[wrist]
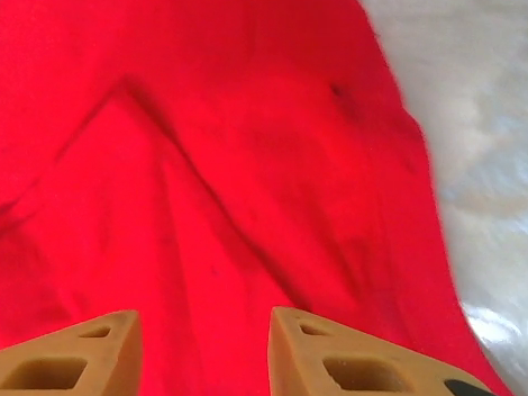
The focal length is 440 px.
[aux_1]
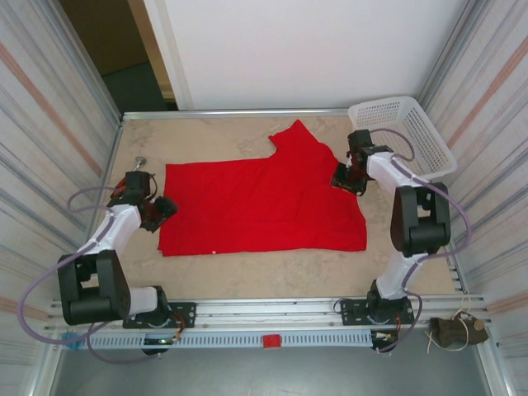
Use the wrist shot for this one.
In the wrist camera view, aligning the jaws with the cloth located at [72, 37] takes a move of 5.1 centimeters to the left and 4.2 centimeters up.
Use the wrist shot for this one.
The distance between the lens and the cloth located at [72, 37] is 16.7 centimeters.
